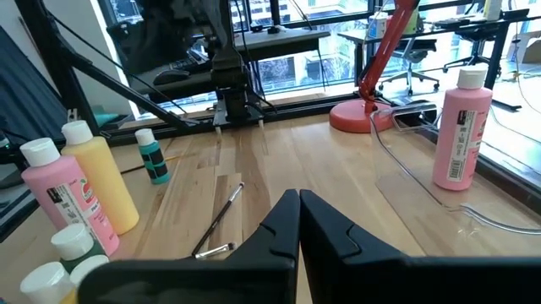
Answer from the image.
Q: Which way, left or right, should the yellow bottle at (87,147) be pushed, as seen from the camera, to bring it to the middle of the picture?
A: right
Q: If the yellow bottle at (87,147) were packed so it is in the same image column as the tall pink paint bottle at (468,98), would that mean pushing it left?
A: no
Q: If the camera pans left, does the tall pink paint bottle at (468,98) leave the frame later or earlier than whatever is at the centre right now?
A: earlier
